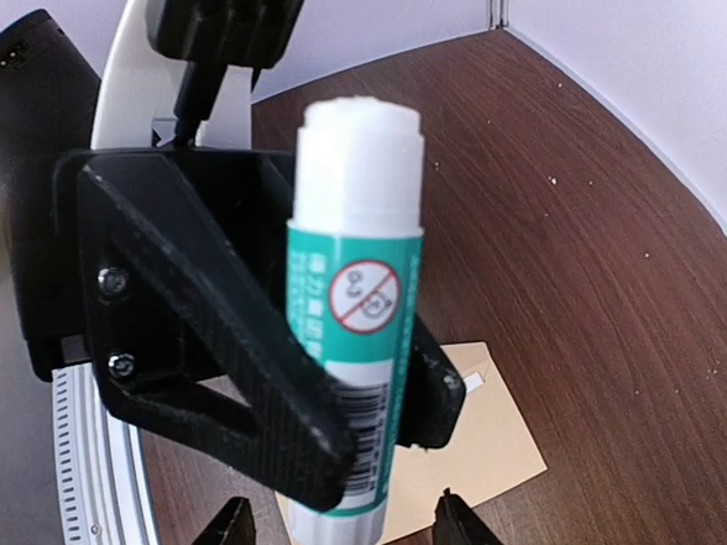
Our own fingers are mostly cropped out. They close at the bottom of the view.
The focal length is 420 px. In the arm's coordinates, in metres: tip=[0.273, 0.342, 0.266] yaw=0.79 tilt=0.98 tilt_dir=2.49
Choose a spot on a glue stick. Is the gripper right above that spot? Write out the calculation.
Glue stick: at (354, 241)
Where the gripper would land: (344, 518)
Offset right in the image ≈ 0.014 m
Offset up in the image ≈ 0.031 m
Image right, in the arm's axes = (cos(yaw), sin(yaw)) = (cos(0.79), sin(0.79)) = (0.704, 0.710)
Image up, in the arm's axes = (-sin(yaw), cos(yaw)) = (-0.710, 0.704)
Move = offset right × image right + offset up × image up = 0.014 × (0.704, 0.710) + 0.031 × (-0.710, 0.704) = (-0.012, 0.032) m
New position = tip + move = (0.273, 0.342) + (-0.012, 0.032) = (0.261, 0.374) m
Length of the move = √((-0.012)² + 0.032²) = 0.034 m
Lined up (within 0.02 m)? 0.034 ≥ 0.02, so no
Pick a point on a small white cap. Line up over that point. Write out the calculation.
Small white cap: at (360, 142)
Where the gripper would land: (344, 518)
Offset right in the image ≈ 0.016 m
Offset up in the image ≈ 0.040 m
Image right, in the arm's axes = (cos(yaw), sin(yaw)) = (cos(0.79), sin(0.79)) = (0.704, 0.710)
Image up, in the arm's axes = (-sin(yaw), cos(yaw)) = (-0.710, 0.704)
Move = offset right × image right + offset up × image up = 0.016 × (0.704, 0.710) + 0.040 × (-0.710, 0.704) = (-0.017, 0.040) m
New position = tip + move = (0.273, 0.342) + (-0.017, 0.040) = (0.256, 0.382) m
Length of the move = √((-0.017)² + 0.040²) = 0.043 m
Lined up already (within 0.02 m)? 0.043 ≥ 0.02, so no
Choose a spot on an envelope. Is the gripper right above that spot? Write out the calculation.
Envelope: at (492, 456)
Where the gripper would land: (344, 518)
Offset right in the image ≈ 0.079 m
Offset up in the image ≈ 0.047 m
Image right, in the arm's axes = (cos(yaw), sin(yaw)) = (cos(0.79), sin(0.79)) = (0.704, 0.710)
Image up, in the arm's axes = (-sin(yaw), cos(yaw)) = (-0.710, 0.704)
Move = offset right × image right + offset up × image up = 0.079 × (0.704, 0.710) + 0.047 × (-0.710, 0.704) = (0.022, 0.089) m
New position = tip + move = (0.273, 0.342) + (0.022, 0.089) = (0.295, 0.431) m
Length of the move = √(0.022² + 0.089²) = 0.092 m
Lined up (within 0.02 m)? 0.092 ≥ 0.02, so no
